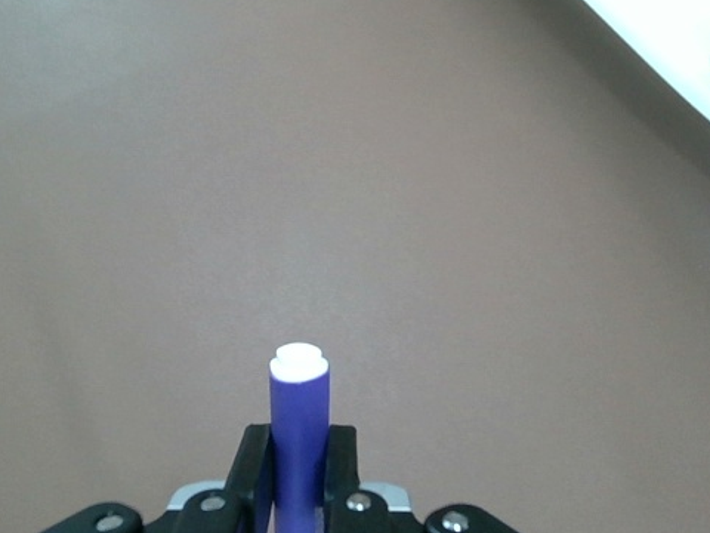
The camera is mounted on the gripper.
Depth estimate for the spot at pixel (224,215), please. 41.5 centimeters
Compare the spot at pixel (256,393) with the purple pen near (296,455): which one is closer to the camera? The purple pen near (296,455)
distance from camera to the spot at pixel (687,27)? 58.2 centimeters
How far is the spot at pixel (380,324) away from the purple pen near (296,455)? 25.5 centimeters
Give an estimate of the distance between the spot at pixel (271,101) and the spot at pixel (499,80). 20.2 centimeters
